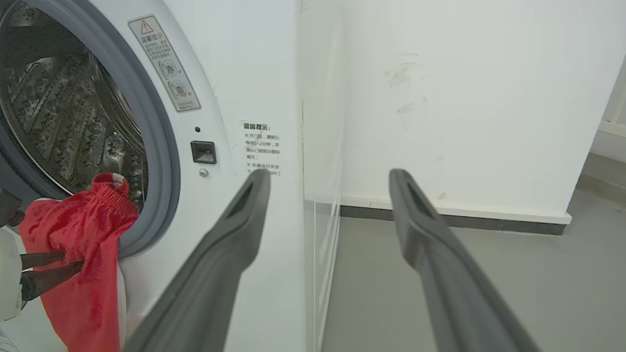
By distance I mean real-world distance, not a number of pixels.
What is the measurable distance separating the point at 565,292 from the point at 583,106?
0.47 meters

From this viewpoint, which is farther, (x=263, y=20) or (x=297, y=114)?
(x=297, y=114)

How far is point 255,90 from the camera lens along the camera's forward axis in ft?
0.76

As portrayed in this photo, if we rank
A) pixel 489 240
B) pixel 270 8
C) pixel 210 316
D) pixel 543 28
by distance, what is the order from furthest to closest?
pixel 489 240 > pixel 543 28 > pixel 270 8 > pixel 210 316

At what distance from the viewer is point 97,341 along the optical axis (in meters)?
0.38

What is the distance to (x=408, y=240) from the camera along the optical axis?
0.291 feet

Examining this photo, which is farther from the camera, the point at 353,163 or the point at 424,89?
the point at 353,163

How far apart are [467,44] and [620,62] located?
373 millimetres

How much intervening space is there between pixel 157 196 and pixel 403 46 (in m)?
0.68

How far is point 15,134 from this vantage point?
444 mm

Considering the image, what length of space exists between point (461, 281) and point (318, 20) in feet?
0.84

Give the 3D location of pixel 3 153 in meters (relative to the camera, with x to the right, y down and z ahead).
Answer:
(-0.441, -0.031, 0.427)

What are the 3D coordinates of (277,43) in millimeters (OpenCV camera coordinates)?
(-26, -94, 212)

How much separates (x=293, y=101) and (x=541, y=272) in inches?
34.74

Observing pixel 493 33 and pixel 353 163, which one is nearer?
pixel 493 33

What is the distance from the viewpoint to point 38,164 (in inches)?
18.35

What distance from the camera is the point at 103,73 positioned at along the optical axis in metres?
0.70

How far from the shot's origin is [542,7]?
647 mm

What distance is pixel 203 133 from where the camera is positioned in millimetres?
280

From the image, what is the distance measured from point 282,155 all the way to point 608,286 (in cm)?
95.0

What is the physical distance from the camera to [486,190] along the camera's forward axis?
87.1 cm

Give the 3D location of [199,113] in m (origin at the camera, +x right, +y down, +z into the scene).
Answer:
(-0.101, -0.056, 0.271)

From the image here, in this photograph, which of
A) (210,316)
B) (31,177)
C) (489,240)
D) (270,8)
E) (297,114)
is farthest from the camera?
(489,240)
